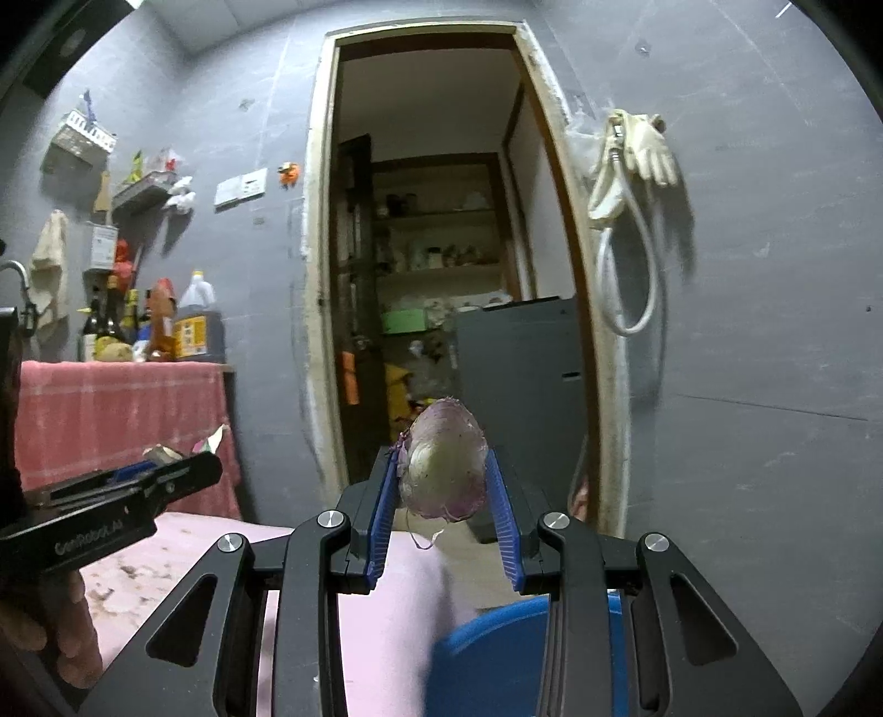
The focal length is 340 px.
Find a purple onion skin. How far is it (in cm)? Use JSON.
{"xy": [442, 451], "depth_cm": 11.3}
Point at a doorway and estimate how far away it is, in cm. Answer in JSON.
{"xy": [421, 240], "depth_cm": 205.0}
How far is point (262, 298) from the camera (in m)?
0.752
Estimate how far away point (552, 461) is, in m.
1.126
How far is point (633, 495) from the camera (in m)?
0.748
